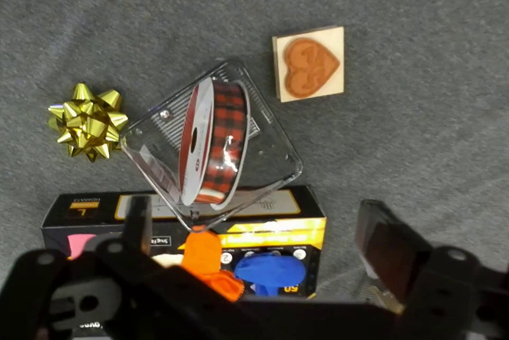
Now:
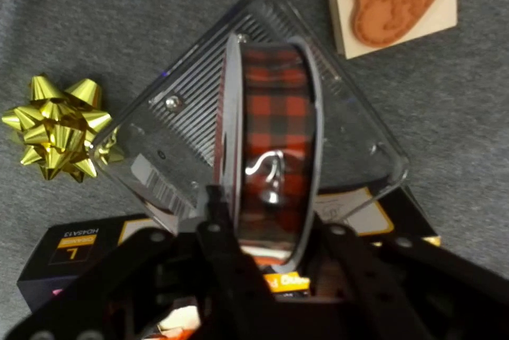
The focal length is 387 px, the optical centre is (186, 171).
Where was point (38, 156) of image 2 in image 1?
[70, 137]
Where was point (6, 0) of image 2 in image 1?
[68, 30]
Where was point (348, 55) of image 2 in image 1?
[282, 100]
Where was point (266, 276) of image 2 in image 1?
[220, 235]
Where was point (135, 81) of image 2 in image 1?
[145, 96]
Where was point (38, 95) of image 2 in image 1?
[79, 96]
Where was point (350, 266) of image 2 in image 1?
on the gripper
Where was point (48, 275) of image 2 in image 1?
[65, 224]
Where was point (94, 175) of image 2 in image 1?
[107, 156]
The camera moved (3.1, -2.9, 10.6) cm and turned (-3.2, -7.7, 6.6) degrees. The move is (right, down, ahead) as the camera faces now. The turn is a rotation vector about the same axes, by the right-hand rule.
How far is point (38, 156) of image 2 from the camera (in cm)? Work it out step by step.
Match in image 1: (70, 137)
Lens distortion: small
With the camera's turn undone = (70, 137) rotated by (3.2, 7.7, -6.6) degrees = (120, 127)
Parallax in x = 120 - 38 = 82 px
Pixels from centre = 120 - 186 = -66 px
Depth = (focal length * move right - pixels from centre * move ahead) / parallax = (387 * 3.1 - (-66) * 10.6) / 82 = (1199.7 - (-699.6)) / 82 = 1899.3 / 82 = 23.2 cm
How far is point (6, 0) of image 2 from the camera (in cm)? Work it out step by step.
Match in image 1: (68, 30)
Lens distortion: small
With the camera's turn undone = (68, 30) rotated by (3.2, 7.7, -6.6) degrees = (105, 22)
Parallax in x = 105 - 6 = 99 px
Pixels from centre = 105 - 186 = -81 px
Depth = (focal length * move right - pixels from centre * move ahead) / parallax = (387 * 3.1 - (-81) * 10.6) / 99 = (1199.7 - (-858.6)) / 99 = 2058.3 / 99 = 20.8 cm
